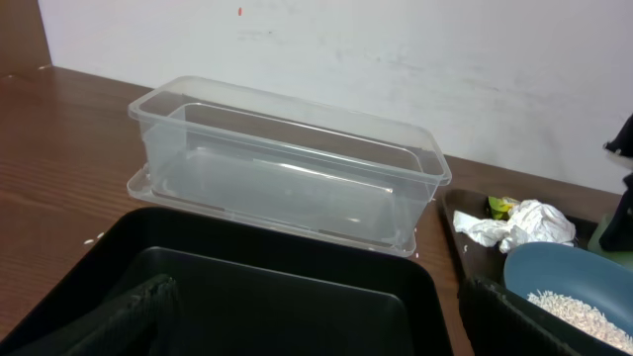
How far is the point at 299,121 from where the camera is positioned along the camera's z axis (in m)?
0.414

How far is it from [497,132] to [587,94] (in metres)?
0.147

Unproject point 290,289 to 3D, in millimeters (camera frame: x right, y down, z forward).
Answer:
(-26, 98, 286)

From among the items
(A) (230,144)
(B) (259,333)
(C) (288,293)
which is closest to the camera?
(B) (259,333)

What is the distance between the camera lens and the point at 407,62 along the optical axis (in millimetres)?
541

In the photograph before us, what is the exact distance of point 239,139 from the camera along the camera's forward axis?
0.299 m

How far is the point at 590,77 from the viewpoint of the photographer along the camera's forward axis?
0.527 metres

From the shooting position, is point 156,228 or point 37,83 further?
point 37,83

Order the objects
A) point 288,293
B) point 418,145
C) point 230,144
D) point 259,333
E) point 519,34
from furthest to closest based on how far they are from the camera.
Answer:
point 519,34, point 418,145, point 230,144, point 288,293, point 259,333

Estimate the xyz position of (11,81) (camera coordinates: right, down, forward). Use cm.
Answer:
(-49.7, -15.7, 51.4)

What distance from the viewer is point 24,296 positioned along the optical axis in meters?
0.236

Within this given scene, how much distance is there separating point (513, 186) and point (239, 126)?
0.473 meters

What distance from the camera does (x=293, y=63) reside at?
21.99 inches

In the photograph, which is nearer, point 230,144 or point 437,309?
point 437,309

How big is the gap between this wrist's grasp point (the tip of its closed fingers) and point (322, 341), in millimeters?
182

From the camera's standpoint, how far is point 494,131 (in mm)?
588

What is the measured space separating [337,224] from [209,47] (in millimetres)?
405

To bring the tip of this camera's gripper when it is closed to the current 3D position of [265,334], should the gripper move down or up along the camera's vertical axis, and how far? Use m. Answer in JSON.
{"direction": "down", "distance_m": 0.086}

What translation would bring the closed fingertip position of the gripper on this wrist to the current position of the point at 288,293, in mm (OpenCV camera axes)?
(-26, 67, 187)

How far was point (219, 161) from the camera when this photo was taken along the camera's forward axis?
1.080 feet

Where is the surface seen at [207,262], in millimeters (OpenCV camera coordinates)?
(-102, 76, 291)

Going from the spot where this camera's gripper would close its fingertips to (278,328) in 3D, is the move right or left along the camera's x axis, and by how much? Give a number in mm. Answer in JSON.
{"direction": "left", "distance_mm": 31}

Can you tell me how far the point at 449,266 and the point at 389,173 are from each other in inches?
5.39

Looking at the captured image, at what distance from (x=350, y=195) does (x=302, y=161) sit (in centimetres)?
6.5

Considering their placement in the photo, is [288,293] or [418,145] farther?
[418,145]

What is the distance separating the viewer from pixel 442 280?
1.096 ft

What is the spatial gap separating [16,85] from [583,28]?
89.7 cm
